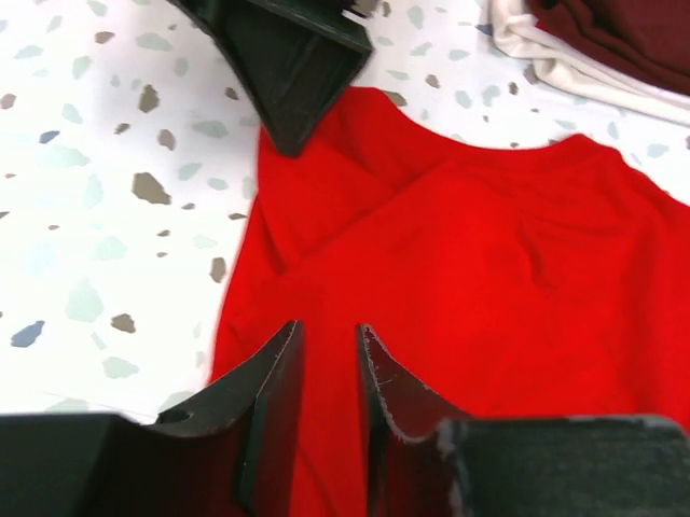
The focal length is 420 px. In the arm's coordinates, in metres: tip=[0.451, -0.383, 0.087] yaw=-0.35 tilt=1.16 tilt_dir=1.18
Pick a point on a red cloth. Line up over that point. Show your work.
Red cloth: at (519, 275)
Spot straight below the gripper: (321, 351)
Gap right in the image ≈ 0.109 m
Gap up in the image ≈ 0.043 m
Image right, in the arm's axes = (cos(yaw), sin(yaw)) = (cos(-0.35), sin(-0.35)) = (0.939, -0.343)
Image up, in the arm's axes = (-sin(yaw), cos(yaw)) = (0.343, 0.939)
Move = gap right × image right + gap up × image up = 0.109 × (0.939, -0.343) + 0.043 × (0.343, 0.939) = (0.117, 0.003) m
Goal = tip + move = (0.451, -0.383) + (0.117, 0.003) = (0.568, -0.380) m
Length of the move = √(0.117² + 0.003²) = 0.117 m
Lined up before the move (within 0.02 m)? 0.117 ≥ 0.02, so no
